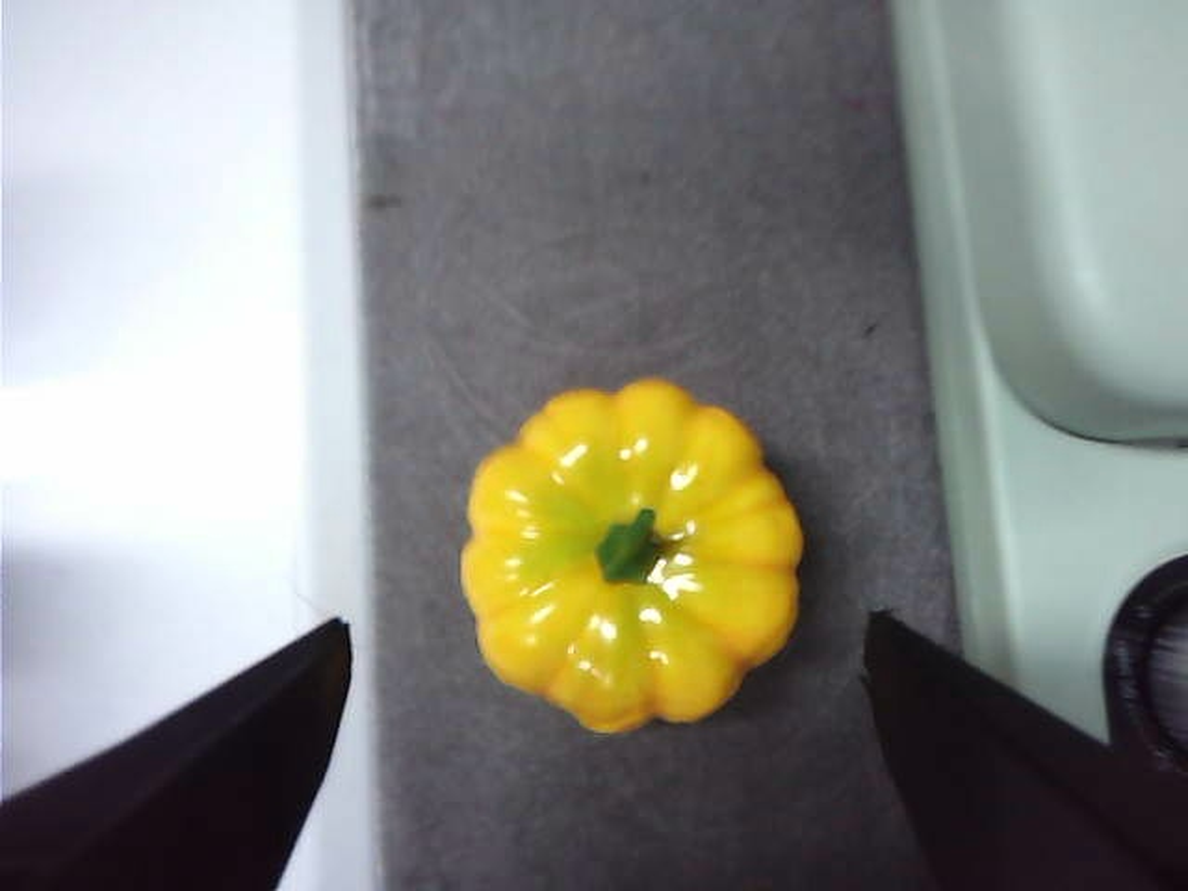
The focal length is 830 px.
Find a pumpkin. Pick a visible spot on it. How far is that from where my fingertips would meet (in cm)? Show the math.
Where the fingertips would meet: pixel (615, 643), depth ~ 12.3 cm
Pumpkin: pixel (632, 550), depth ~ 16.6 cm
Ahead = object depth - fingertip depth = 16.6 - 12.3 = 4.3 cm
Right of the fingertips ~ 0.4 cm
Down from the fingertips ~ -0.8 cm
Distance = sqrt(ahead**2 + right**2 + down**2) = sqrt(4.3**2 + 0.4**2 + (-0.8)**2) = 4.4 cm
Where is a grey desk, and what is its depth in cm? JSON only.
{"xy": [613, 223], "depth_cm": 24.0}
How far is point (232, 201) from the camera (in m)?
0.241
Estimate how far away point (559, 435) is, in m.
0.186
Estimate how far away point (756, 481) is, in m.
0.183
